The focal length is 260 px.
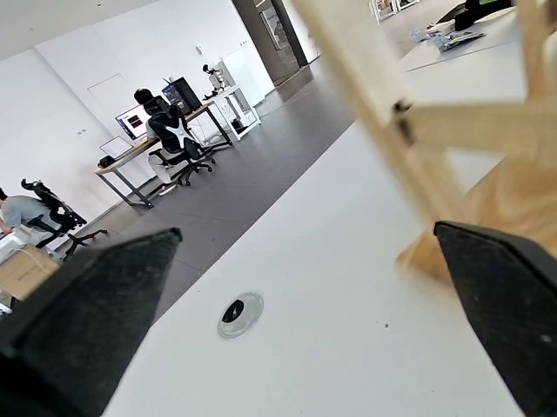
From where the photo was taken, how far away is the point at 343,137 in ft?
2.054

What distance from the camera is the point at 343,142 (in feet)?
1.993

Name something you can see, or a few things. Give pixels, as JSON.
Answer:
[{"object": "crossbar", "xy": [470, 121]}]

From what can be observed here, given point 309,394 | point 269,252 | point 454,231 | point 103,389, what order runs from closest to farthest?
1. point 103,389
2. point 454,231
3. point 309,394
4. point 269,252

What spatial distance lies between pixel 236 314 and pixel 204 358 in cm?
5.7

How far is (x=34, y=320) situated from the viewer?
4.6 cm

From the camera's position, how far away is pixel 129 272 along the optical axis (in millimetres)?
69

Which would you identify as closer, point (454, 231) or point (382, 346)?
point (454, 231)

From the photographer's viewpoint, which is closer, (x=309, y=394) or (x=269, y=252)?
(x=309, y=394)

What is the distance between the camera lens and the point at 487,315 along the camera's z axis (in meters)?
0.072

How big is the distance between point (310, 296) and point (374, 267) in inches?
3.13

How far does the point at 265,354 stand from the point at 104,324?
0.236 metres

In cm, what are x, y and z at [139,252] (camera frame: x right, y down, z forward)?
(-4.3, 0.9, 7.4)

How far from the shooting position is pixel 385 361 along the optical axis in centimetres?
21.3

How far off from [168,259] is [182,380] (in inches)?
10.59

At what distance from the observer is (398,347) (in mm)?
218

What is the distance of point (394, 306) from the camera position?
24.6 centimetres

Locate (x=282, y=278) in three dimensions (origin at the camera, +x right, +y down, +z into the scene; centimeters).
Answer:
(-1.1, 7.4, 34.3)
